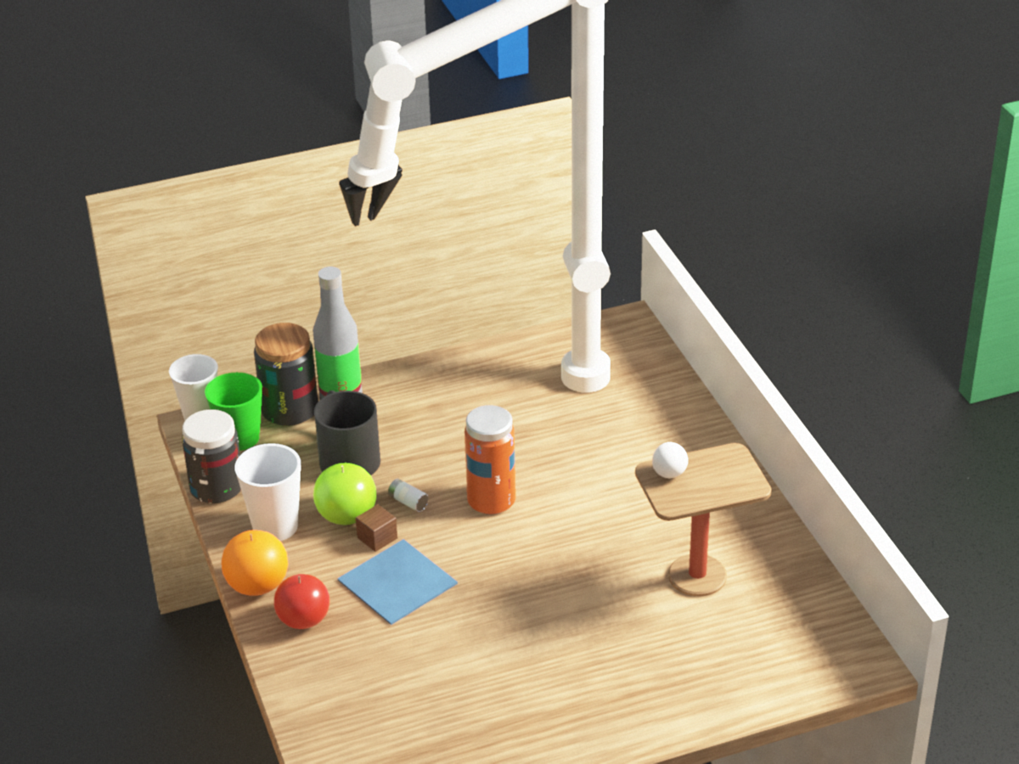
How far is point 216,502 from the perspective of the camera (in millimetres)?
2681

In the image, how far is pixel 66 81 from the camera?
4.977 meters

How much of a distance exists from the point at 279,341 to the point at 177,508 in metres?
0.732

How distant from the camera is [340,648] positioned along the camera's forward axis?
8.123ft

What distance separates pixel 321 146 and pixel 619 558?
233.2 cm

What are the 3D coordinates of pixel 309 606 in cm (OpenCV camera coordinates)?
(-24.3, 27.3, 246.5)

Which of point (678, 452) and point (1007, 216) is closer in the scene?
point (678, 452)

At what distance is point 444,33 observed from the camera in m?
2.447

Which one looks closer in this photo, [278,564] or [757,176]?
[278,564]

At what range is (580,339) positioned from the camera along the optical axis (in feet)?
9.233

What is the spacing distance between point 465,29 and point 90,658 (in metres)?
1.488

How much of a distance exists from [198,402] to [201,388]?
0.088ft

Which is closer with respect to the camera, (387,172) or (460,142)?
(387,172)

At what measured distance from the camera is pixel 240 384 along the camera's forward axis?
109.35 inches

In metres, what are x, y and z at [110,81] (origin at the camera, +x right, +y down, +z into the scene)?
(-0.976, -0.737, 4.972)

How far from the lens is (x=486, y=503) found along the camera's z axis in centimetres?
264.3

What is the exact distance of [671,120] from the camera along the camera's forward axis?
4.773 meters
